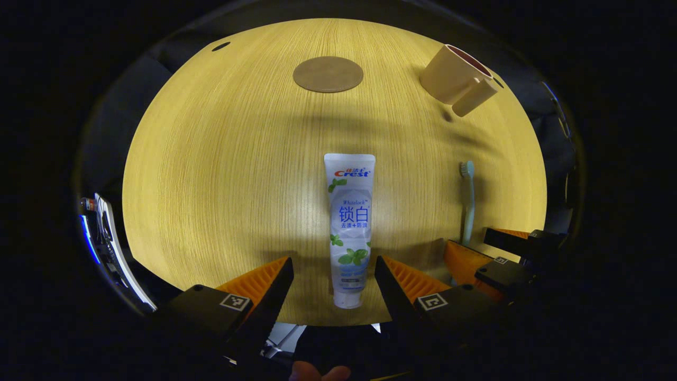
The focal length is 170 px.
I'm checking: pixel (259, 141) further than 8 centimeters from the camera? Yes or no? Yes.
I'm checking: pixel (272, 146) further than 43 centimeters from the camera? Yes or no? No.
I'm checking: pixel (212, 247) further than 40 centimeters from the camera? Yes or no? No.
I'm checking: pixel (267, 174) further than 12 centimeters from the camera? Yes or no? Yes.
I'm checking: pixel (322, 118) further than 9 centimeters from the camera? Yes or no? Yes.
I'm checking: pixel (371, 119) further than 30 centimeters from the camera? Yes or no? No.
